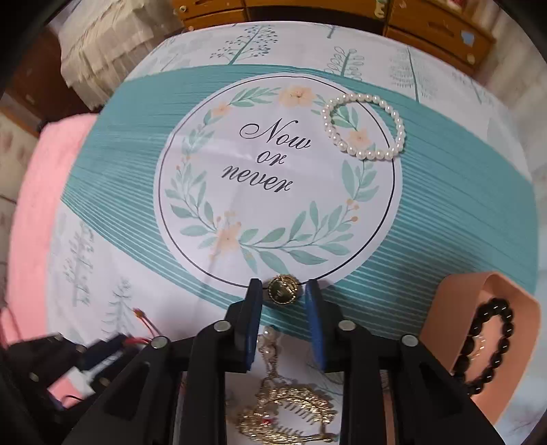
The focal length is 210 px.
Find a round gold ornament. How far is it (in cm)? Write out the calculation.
Position in the image: (284, 290)
Endpoints: (268, 289), (298, 289)
Size in the image = 298 - 268 = 30 px
Real size ≈ 1.9 cm
Depth = focal length · real size / size in the image = 210 · 1.9 / 30 = 13.3 cm
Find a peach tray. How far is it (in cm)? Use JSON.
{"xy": [454, 301], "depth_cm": 9.2}
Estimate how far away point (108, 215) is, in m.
0.159
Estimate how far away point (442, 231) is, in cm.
12.4
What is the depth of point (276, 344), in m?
0.124
